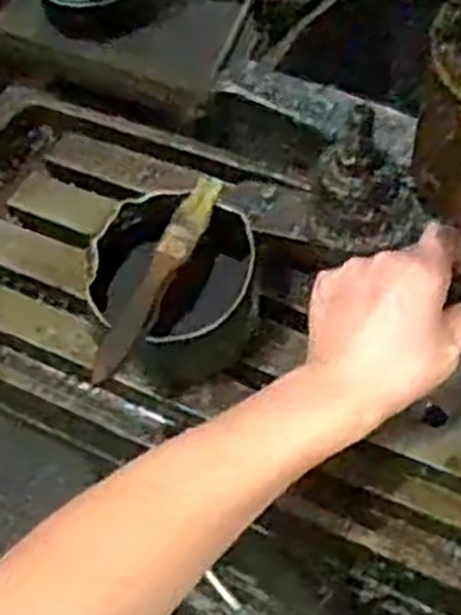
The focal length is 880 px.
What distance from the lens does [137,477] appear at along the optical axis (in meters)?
0.38

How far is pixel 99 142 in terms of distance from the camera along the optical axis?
676 mm

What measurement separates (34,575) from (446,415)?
0.26 metres

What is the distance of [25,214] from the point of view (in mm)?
662

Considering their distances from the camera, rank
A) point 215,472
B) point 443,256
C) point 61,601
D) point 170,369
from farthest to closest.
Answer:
point 170,369 > point 443,256 > point 215,472 > point 61,601

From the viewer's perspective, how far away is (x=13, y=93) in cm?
75.7

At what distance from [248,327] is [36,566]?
0.24 metres

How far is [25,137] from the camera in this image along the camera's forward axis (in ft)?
2.29

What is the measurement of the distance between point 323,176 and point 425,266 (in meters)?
0.09

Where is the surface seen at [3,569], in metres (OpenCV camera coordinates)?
(-0.087, 0.101, 0.335)

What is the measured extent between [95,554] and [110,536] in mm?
10

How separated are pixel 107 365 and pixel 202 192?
132mm

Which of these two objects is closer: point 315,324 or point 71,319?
point 315,324

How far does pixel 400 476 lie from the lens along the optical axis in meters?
0.49

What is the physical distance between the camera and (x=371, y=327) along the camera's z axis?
1.502 feet

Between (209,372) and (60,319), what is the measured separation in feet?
0.36

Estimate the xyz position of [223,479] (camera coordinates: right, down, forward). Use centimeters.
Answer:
(-0.3, 7.5, 39.0)

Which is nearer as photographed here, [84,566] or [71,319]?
[84,566]

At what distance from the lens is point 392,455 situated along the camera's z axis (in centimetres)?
49.3

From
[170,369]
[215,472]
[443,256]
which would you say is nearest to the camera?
[215,472]

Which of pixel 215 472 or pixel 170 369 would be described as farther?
pixel 170 369

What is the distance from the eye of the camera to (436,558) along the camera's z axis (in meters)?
0.49

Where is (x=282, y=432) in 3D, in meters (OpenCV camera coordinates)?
(0.023, 0.058, 0.415)
